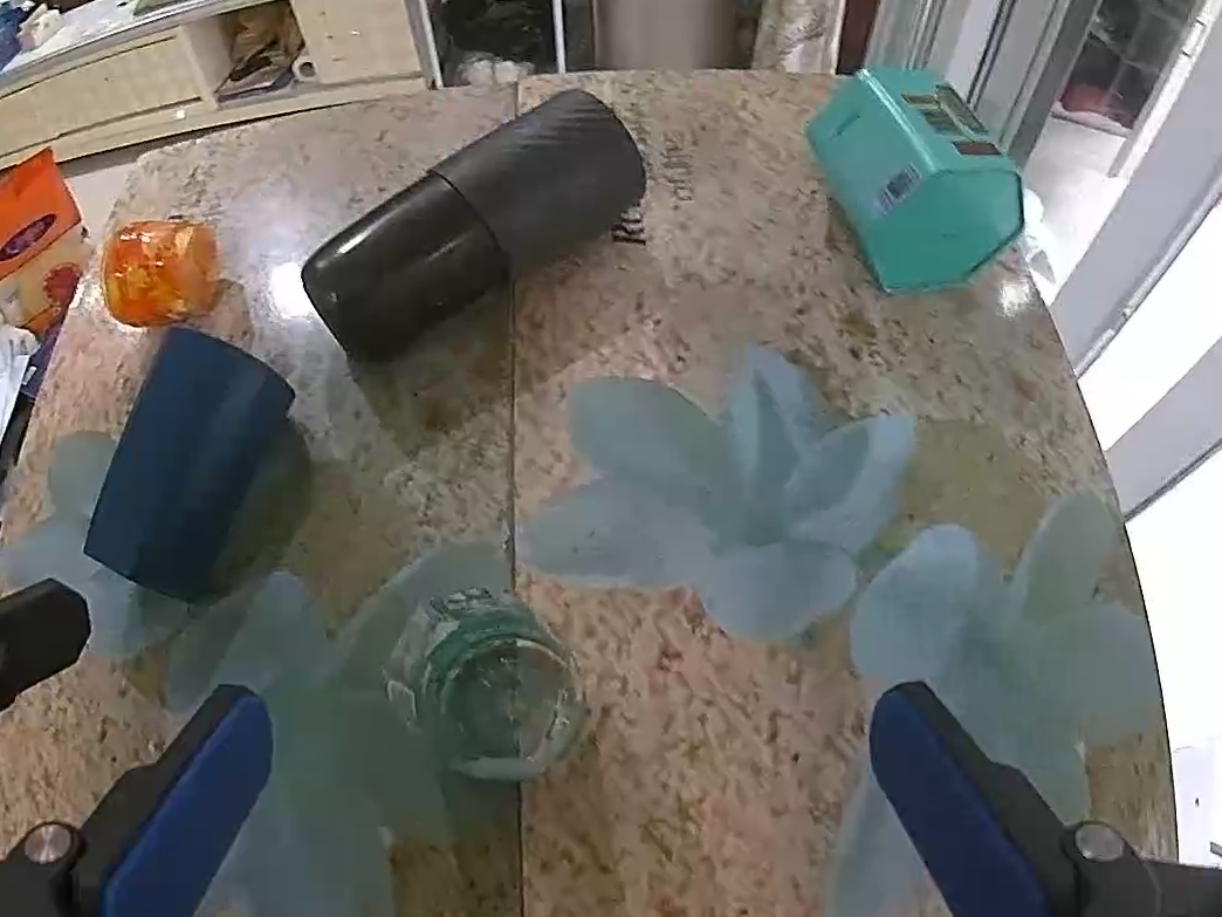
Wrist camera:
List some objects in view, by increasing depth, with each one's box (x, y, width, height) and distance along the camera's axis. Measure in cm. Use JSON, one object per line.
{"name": "clear glass jar", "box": [386, 588, 202, 193], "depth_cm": 29.5}
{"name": "teal plastic box", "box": [806, 68, 217, 224], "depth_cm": 30.5}
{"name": "black cylindrical bottle", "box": [302, 90, 343, 270], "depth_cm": 33.2}
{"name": "orange translucent jar", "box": [102, 220, 116, 107], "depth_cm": 34.6}

